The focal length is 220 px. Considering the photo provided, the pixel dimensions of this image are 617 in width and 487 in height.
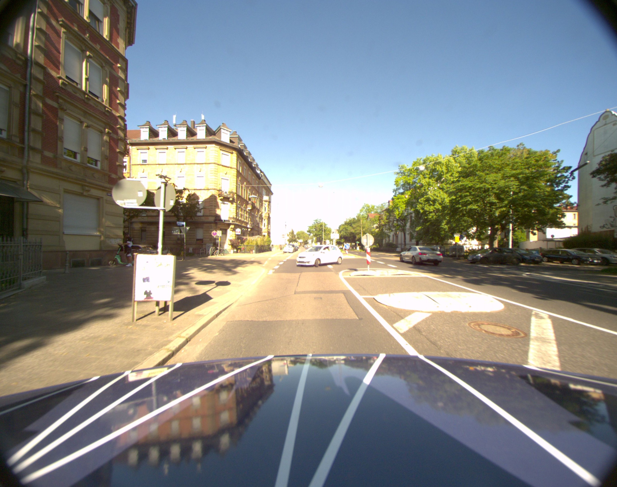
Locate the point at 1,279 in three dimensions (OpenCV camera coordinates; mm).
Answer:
(-7203, 779, 5069)

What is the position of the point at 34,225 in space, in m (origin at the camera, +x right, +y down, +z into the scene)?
(-11.34, -0.83, 8.94)

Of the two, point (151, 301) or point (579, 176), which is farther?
point (579, 176)

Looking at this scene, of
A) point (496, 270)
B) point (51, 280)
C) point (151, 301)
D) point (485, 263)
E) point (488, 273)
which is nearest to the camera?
point (151, 301)

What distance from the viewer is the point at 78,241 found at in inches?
417

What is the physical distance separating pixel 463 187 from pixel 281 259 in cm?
1844

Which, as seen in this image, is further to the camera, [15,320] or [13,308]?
[13,308]

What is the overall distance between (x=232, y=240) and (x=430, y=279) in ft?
87.7

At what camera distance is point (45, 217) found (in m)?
9.25

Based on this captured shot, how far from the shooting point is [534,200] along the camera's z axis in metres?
17.9

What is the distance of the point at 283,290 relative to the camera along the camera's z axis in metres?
8.01

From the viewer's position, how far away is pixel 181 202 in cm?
2591

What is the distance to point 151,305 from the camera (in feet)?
13.2

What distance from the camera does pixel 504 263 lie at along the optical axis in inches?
721

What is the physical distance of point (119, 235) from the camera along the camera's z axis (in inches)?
496

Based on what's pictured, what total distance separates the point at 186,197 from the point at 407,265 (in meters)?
25.6

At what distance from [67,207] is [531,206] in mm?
31129

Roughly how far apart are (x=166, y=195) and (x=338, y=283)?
699 centimetres

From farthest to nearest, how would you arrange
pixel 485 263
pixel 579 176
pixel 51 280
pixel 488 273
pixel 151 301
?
pixel 579 176 > pixel 485 263 > pixel 488 273 > pixel 51 280 > pixel 151 301

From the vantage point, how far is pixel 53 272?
9398mm

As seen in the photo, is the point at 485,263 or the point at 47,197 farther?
the point at 485,263

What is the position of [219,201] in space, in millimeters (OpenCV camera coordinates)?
(-12638, -6196, 30265)

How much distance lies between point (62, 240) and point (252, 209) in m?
30.8
